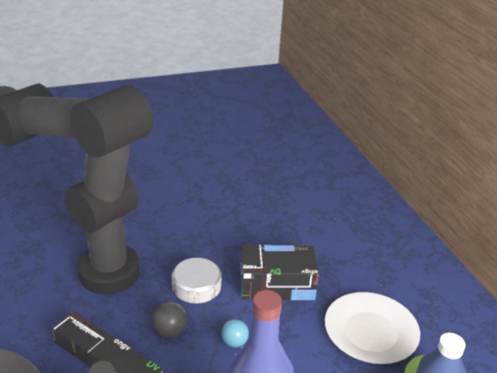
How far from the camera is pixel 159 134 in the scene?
60.64 inches

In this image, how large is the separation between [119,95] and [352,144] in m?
0.78

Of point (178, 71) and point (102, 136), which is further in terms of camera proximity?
point (178, 71)

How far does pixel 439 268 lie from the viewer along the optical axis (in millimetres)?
1188

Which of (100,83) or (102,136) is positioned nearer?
(102,136)

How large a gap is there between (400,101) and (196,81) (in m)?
0.66

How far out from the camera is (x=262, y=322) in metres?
0.68

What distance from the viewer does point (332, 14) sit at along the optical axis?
154.4 centimetres

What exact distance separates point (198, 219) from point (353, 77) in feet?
1.71

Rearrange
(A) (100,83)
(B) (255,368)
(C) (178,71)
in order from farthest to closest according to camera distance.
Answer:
(C) (178,71), (A) (100,83), (B) (255,368)

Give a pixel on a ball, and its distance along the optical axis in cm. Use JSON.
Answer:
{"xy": [234, 333], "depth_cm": 98.5}

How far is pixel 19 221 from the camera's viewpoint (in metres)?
1.24

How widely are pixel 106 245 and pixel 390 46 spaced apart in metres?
0.71

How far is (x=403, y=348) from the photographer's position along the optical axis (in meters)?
1.01

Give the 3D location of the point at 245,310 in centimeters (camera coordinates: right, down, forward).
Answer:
(-0.5, 21.0, 107.7)

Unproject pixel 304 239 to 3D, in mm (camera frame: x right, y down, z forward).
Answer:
(108, 104, 1238)

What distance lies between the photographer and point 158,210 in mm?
1293

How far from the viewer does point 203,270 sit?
1.10 m

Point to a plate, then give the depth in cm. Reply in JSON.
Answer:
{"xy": [372, 328], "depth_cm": 105.2}
